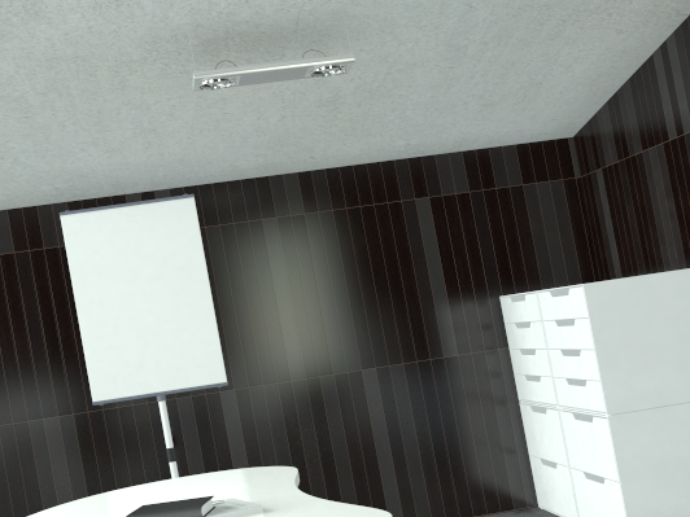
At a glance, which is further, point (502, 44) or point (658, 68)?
point (658, 68)

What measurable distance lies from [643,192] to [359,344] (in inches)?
65.7

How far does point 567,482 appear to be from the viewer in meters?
5.67

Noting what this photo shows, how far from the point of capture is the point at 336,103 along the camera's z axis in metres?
5.25

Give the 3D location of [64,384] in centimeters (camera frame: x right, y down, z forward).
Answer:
(-146, 65, 593)

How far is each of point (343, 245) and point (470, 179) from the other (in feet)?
2.62

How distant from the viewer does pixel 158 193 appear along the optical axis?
6.09 metres

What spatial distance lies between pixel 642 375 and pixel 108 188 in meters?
2.81

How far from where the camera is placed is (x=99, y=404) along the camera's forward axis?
560cm

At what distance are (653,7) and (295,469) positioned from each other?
8.45 ft

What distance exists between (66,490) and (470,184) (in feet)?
8.87

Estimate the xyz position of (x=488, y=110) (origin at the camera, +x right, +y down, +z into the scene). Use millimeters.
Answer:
(710, -732, 5746)

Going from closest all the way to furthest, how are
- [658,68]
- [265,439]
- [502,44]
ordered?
1. [502,44]
2. [658,68]
3. [265,439]

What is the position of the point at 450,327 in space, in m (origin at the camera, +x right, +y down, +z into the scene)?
(0.57, 0.37, 6.26)

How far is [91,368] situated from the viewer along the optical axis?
18.3 feet

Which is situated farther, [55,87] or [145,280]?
[145,280]

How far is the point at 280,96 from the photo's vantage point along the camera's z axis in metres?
5.05

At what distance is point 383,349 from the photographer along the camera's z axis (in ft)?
20.3

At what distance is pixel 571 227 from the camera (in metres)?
6.41

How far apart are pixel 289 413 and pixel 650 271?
6.55 ft

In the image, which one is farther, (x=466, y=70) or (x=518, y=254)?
(x=518, y=254)

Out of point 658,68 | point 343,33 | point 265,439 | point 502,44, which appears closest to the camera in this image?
point 343,33

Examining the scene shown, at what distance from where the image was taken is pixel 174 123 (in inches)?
203
